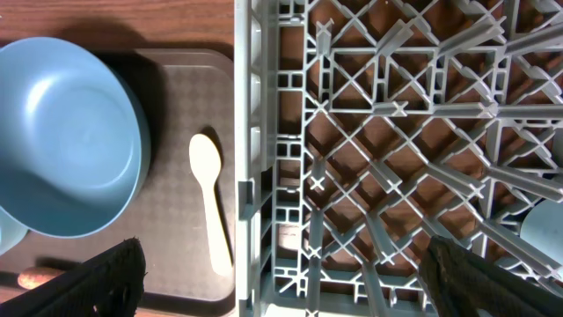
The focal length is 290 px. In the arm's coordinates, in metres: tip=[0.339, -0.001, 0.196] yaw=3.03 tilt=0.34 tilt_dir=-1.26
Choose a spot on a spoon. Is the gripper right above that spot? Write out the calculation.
Spoon: at (204, 153)
Spot straight below the gripper: (307, 169)
Error right in the image ≈ -0.108 m
Error up in the image ≈ 0.014 m
Image right, in the arm's axes = (cos(yaw), sin(yaw)) = (cos(3.03), sin(3.03)) = (-0.994, 0.111)
Image up, in the arm's axes = (-sin(yaw), cos(yaw)) = (-0.111, -0.994)
Move = error right × image right + error up × image up = -0.108 × (-0.994, 0.111) + 0.014 × (-0.111, -0.994) = (0.106, -0.026) m
Target = tip + move = (0.339, -0.001) + (0.106, -0.026) = (0.445, -0.027) m
Distance to move = √(0.106² + (-0.026)²) = 0.109 m
Lined up (within 0.02 m)? 0.109 ≥ 0.02, so no
